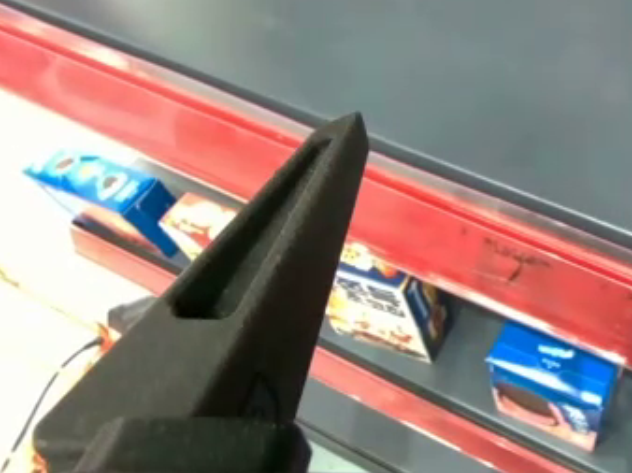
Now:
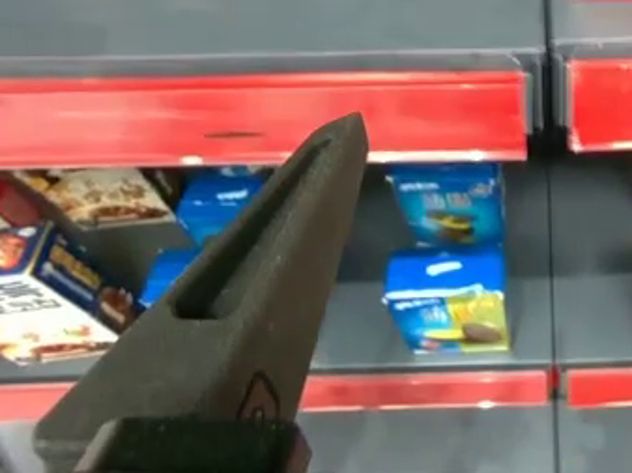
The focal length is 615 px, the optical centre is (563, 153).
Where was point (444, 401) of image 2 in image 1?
out of view
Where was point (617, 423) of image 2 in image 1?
out of view
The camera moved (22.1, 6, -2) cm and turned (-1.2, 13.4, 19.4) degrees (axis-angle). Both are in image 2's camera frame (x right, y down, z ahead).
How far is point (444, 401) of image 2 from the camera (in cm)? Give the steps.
Same point in image 1: out of view, so can't triangulate
Estimated depth ≈ 61.6 cm
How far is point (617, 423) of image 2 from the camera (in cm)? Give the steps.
Same point in image 1: out of view, so can't triangulate
Estimated depth ≈ 64.0 cm
